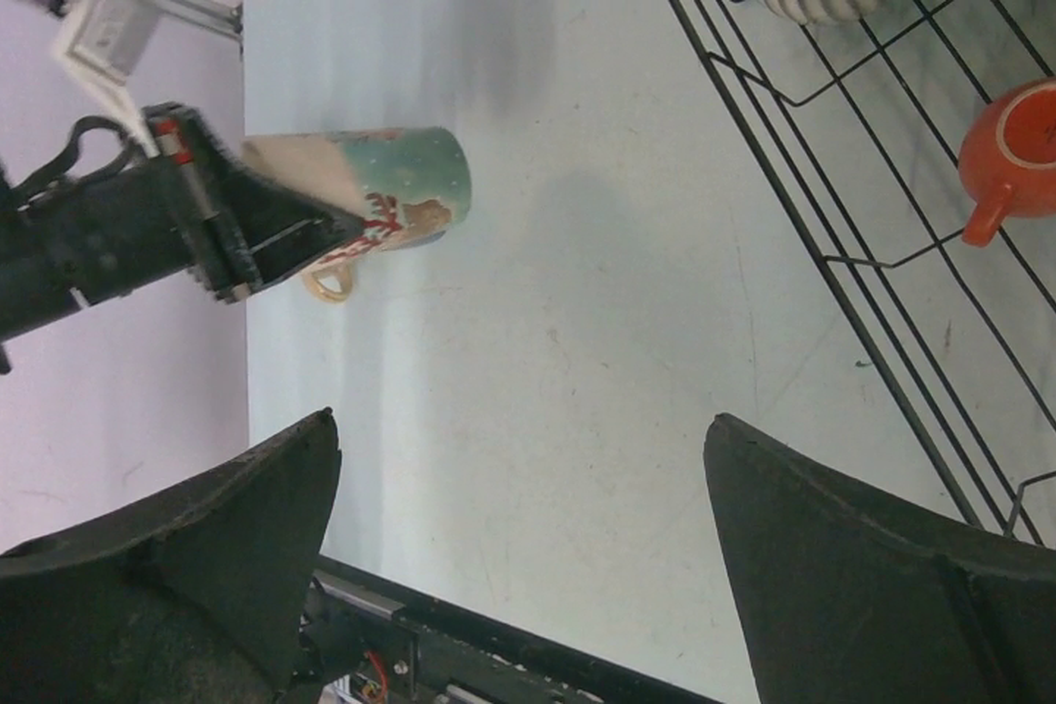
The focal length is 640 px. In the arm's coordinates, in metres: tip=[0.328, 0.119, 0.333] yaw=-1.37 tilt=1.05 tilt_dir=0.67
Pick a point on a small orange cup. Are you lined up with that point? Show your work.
Small orange cup: at (1046, 138)
Going straight down, the gripper lands at: (836, 375)
Offset right in the image ≈ 0.102 m
Offset up in the image ≈ 0.112 m
Image right, in the arm's axes = (cos(yaw), sin(yaw)) = (cos(-1.37), sin(-1.37)) = (0.199, -0.980)
Image up, in the arm's axes = (-sin(yaw), cos(yaw)) = (0.980, 0.199)
Move = offset right × image right + offset up × image up = 0.102 × (0.199, -0.980) + 0.112 × (0.980, 0.199) = (0.130, -0.078) m
Target = tip + move = (0.328, 0.119) + (0.130, -0.078) = (0.458, 0.041) m
Distance to move = √(0.130² + (-0.078)²) = 0.152 m
Lined up (within 0.02 m)? 0.152 ≥ 0.02, so no
